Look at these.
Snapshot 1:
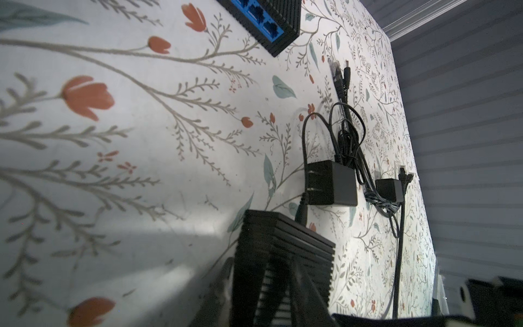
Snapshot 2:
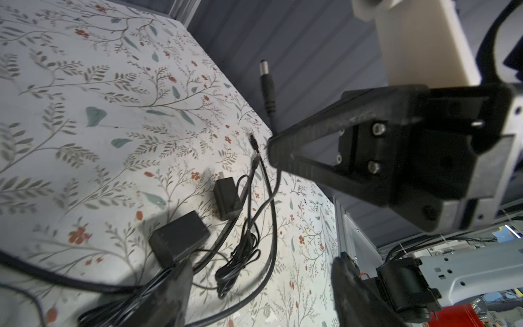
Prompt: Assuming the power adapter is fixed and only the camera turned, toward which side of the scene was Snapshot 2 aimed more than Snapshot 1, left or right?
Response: right

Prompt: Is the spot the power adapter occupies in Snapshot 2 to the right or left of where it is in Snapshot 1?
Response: left

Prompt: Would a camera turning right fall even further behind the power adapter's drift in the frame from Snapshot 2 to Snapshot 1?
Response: no

